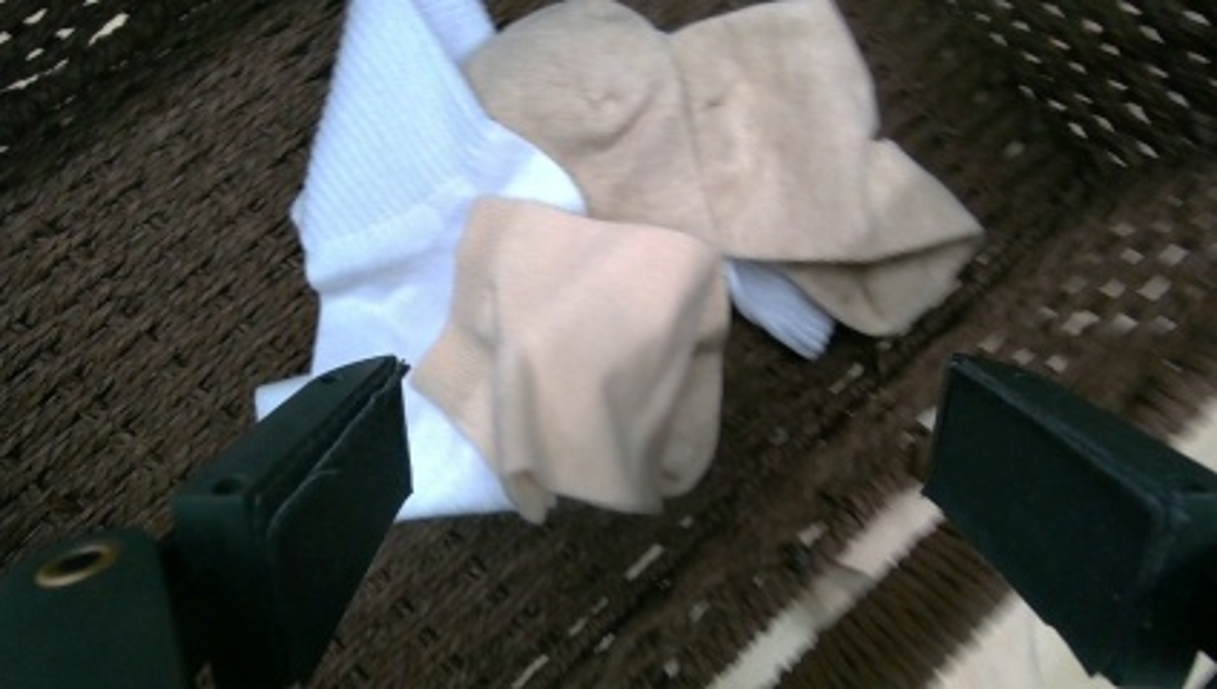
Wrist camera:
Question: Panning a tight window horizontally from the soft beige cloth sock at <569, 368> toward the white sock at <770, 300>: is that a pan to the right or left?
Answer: right

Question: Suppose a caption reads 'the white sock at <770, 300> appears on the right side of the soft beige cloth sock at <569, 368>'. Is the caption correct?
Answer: yes

